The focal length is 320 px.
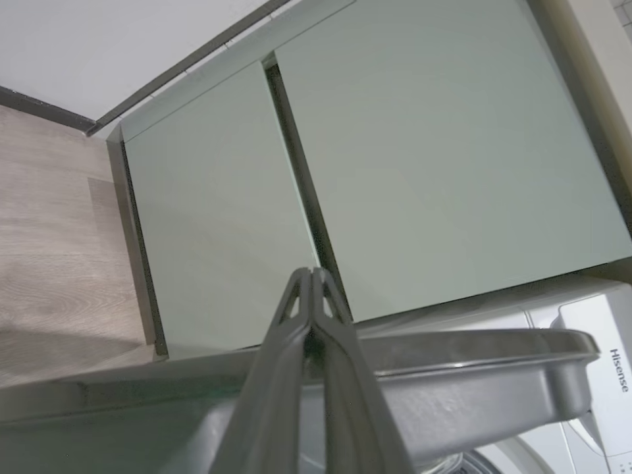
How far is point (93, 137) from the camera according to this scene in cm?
74.9

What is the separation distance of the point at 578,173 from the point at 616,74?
4.63 inches

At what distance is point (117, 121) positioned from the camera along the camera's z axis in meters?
0.708

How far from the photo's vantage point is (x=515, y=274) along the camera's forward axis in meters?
0.401

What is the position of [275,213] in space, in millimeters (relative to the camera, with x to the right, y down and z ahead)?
(-67, -38, 525)

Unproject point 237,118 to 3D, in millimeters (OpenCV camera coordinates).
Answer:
(-138, -208, 562)

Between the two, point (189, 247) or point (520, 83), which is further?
point (189, 247)

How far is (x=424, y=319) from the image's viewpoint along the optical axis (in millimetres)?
453

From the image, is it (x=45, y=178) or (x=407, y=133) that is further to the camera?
(x=45, y=178)

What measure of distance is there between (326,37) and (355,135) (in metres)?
0.176

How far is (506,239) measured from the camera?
407 mm

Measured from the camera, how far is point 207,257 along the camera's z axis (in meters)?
0.569

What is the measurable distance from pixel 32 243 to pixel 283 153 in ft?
1.612

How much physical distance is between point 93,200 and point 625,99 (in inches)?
36.53

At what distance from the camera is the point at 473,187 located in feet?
1.385

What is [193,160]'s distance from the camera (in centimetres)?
58.8

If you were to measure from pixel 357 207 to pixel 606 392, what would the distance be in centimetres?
39.0

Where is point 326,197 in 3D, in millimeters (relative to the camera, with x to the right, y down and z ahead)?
(15, -60, 494)

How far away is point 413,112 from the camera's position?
45.5 cm

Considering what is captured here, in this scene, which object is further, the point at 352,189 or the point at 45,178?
the point at 45,178

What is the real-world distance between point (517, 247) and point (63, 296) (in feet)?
2.509
